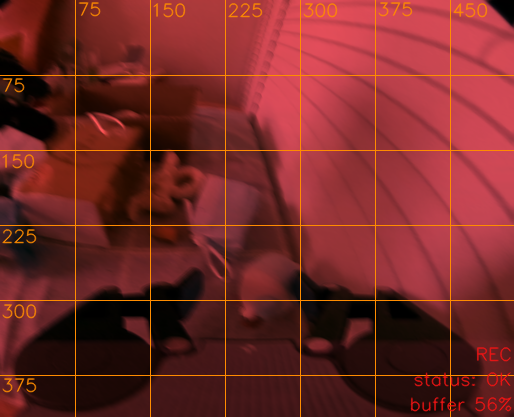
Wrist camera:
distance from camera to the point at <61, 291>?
5.8 in.
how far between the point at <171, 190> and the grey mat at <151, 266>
3.1 in.
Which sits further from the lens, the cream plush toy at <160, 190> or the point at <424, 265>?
The cream plush toy at <160, 190>.
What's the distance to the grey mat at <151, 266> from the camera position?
7.5 in.
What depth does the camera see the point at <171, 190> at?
8.9 in.
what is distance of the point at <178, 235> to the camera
8.6 in.
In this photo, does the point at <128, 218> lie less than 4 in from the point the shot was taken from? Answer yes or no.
No.
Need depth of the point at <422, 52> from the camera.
3.4 in.
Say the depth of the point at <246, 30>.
27.7 in.
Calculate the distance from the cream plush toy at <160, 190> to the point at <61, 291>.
5.2 in.
